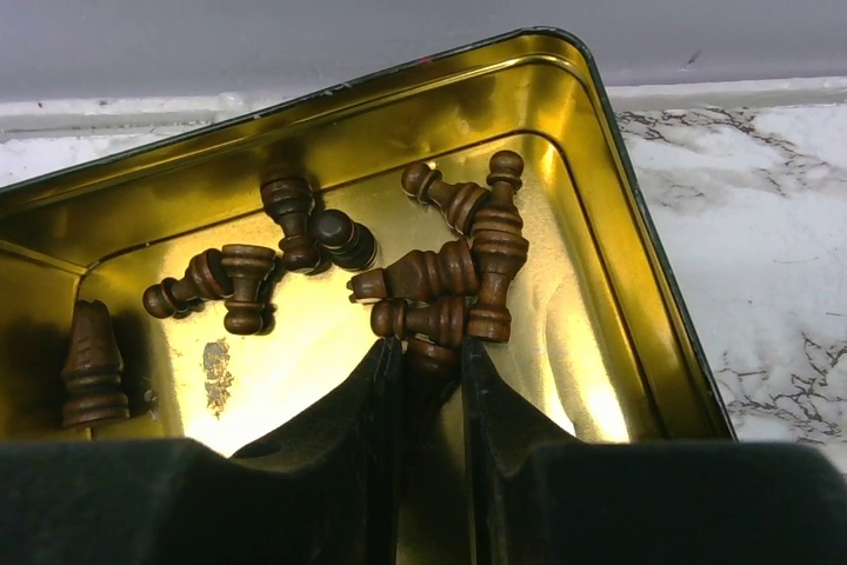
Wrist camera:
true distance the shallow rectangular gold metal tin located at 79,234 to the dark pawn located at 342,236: 8 cm
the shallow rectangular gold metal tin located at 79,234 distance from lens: 15 cm
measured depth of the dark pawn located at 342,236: 14 cm
